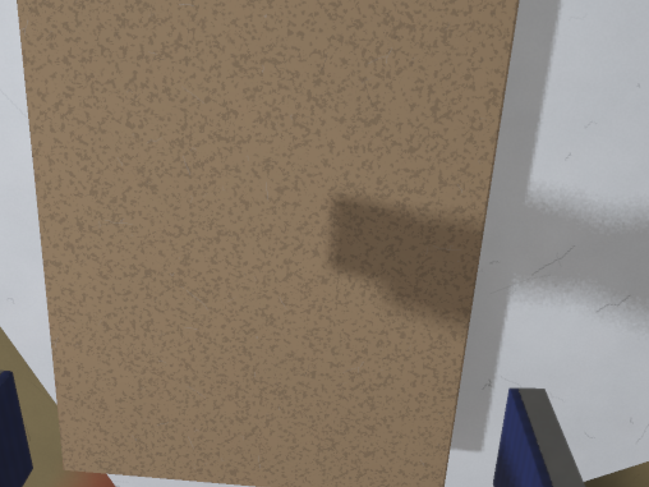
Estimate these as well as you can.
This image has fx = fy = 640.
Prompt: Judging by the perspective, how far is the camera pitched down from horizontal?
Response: 66 deg.

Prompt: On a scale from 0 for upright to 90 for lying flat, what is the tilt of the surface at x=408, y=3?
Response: 90 deg.

